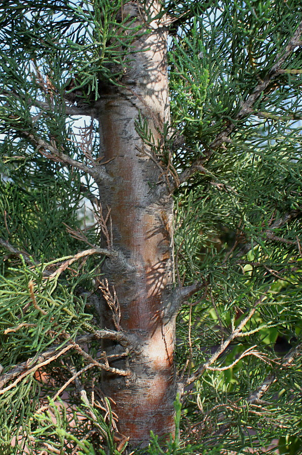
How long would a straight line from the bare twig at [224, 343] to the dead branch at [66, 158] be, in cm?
37.1 cm
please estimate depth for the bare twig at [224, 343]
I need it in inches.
33.7 in
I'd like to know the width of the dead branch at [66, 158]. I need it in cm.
1.3 cm
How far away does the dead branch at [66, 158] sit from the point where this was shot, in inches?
32.6 in
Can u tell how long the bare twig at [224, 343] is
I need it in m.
0.181 m
